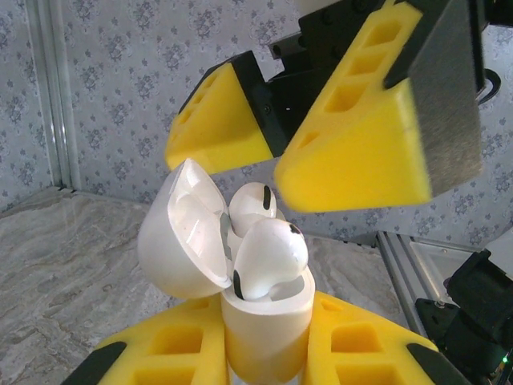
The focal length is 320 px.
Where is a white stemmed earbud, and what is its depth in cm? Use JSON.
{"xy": [273, 252], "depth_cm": 7.0}
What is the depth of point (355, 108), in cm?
7.7
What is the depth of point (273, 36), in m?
0.57
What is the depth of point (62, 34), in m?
0.61
